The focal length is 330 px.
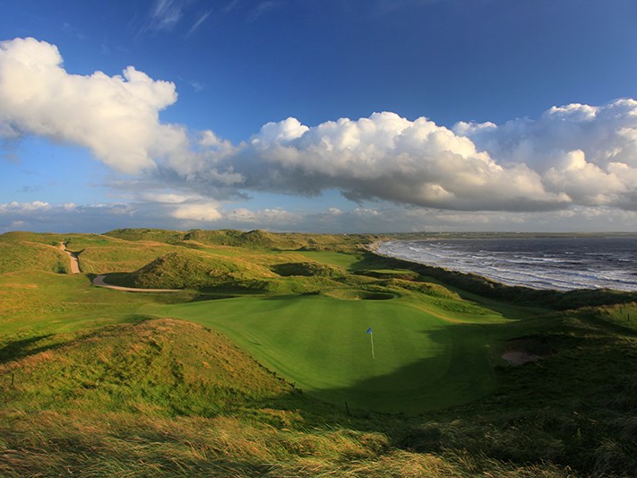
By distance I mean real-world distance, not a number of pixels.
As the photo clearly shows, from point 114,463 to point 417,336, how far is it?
69.1ft

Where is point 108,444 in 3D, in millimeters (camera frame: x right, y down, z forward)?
(-3774, 3704, 5935)

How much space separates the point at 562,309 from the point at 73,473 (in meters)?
52.6

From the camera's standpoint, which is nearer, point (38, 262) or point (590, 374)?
point (590, 374)

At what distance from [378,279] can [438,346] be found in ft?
136

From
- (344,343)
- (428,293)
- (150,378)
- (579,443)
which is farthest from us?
(428,293)

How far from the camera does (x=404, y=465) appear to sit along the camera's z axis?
5754 millimetres

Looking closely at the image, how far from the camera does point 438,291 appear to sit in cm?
4860

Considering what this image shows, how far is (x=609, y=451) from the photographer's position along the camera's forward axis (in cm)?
670

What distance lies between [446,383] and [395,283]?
36872 millimetres

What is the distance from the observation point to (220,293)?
1848 inches

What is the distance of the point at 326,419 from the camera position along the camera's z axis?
40.9 feet

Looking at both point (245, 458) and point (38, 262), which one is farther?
point (38, 262)

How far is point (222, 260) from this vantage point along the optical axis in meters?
62.6

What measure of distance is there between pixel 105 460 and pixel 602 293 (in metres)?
55.8

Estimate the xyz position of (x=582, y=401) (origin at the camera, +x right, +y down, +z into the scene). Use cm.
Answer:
(910, 561, 1171)

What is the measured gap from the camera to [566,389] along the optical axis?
14758mm

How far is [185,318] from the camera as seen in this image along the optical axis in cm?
2548

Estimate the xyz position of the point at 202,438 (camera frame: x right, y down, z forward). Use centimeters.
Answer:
(-234, 400, 664)

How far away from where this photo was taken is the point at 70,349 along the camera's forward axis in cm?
1578

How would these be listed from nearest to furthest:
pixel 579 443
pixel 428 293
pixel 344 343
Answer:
pixel 579 443 → pixel 344 343 → pixel 428 293

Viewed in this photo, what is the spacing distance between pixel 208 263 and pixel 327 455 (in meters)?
56.8
